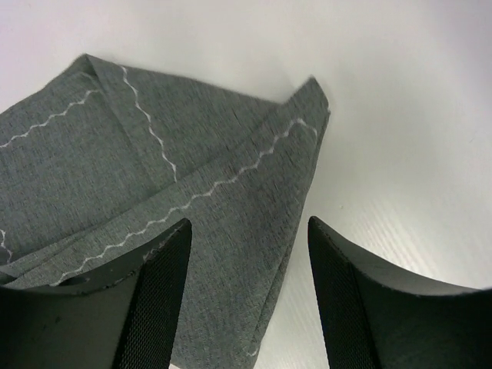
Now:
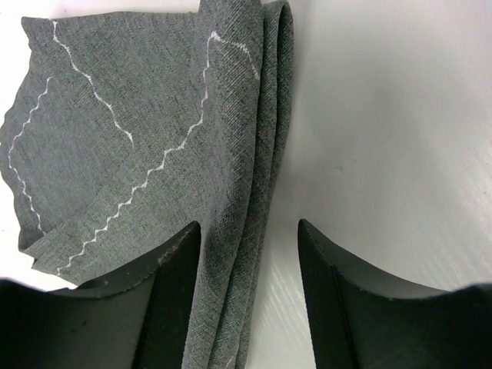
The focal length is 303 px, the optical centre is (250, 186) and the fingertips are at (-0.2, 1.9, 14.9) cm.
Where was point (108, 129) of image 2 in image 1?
[155, 158]
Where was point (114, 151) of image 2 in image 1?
[154, 177]
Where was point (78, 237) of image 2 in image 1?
[82, 252]
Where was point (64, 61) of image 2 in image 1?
[129, 99]
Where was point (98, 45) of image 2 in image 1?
[163, 95]
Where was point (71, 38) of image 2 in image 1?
[141, 85]
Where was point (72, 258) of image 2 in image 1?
[66, 275]
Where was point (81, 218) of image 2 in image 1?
[95, 233]
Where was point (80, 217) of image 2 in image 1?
[93, 232]
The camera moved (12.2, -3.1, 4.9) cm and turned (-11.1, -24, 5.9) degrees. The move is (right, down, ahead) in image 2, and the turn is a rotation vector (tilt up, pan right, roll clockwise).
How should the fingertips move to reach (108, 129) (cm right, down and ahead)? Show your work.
In image 1: (155, 158)
Lens distortion: small
Corrected for the turn = (155, 158) rotated by (11.1, 24, -5.9) degrees = (279, 102)
Parallax in x = 279 − 108 = 171 px
Pixels from centre = 279 − 250 = 29 px
Depth = (focal length × move right − pixels from centre × move ahead) / parallax = (303 × 12.2 − 29 × 4.9) / 171 = (3696.6 − 142.1) / 171 = 3554.5 / 171 = 20.8 cm
Right of the camera = (x − centre x) × depth / focal length = (108 − 250) × 20.8 / 303 = -9.7 cm
Down from the camera = (y − centre y) × depth / focal length = (129 − 186) × 20.8 / 303 = -3.9 cm
From the fingertips = (right, down, depth) − fingertips = (-9.7, -3.9, 20.8) − (-0.2, 1.9, 14.9) = (-9.5, -5.8, 5.9) cm
Between the fingers? no
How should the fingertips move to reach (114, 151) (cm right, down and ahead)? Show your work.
In image 1: (154, 177)
Lens distortion: small
Corrected for the turn = (154, 177) rotated by (11.1, 24, -5.9) degrees = (280, 121)
Parallax in x = 280 − 114 = 166 px
Pixels from centre = 280 − 250 = 30 px
Depth = (focal length × move right − pixels from centre × move ahead) / parallax = (303 × 12.2 − 30 × 4.9) / 166 = (3696.6 − 147) / 166 = 3549.6 / 166 = 21.4 cm
Right of the camera = (x − centre x) × depth / focal length = (114 − 250) × 21.4 / 303 = -9.6 cm
Down from the camera = (y − centre y) × depth / focal length = (151 − 186) × 21.4 / 303 = -2.5 cm
From the fingertips = (right, down, depth) − fingertips = (-9.6, -2.5, 21.4) − (-0.2, 1.9, 14.9) = (-9.4, -4.4, 6.5) cm
Between the fingers? no
